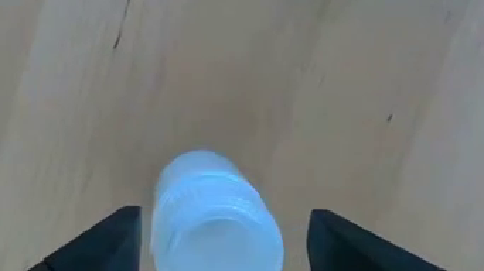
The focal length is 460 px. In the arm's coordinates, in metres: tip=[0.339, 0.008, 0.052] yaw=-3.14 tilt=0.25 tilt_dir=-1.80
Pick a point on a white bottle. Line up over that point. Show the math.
White bottle: at (217, 250)
Going straight down, the gripper lands at: (227, 230)
Gap right in the picture ≈ -0.003 m
Gap up in the picture ≈ -0.004 m
Picture right, in the arm's axes = (cos(yaw), sin(yaw)) = (cos(-3.14), sin(-3.14)) = (-1.000, -0.002)
Picture up, in the arm's axes = (-sin(yaw), cos(yaw)) = (0.002, -1.000)
Move = gap right × picture right + gap up × picture up = -0.003 × (-1.000, -0.002) + (-0.004) × (0.002, -1.000) = (0.003, 0.004) m
New position = tip + move = (0.339, 0.008) + (0.003, 0.004) = (0.342, 0.012) m
Distance to move = √(0.003² + 0.004²) = 0.005 m
Lined up already (within 0.02 m)? 0.005 < 0.02, so yes
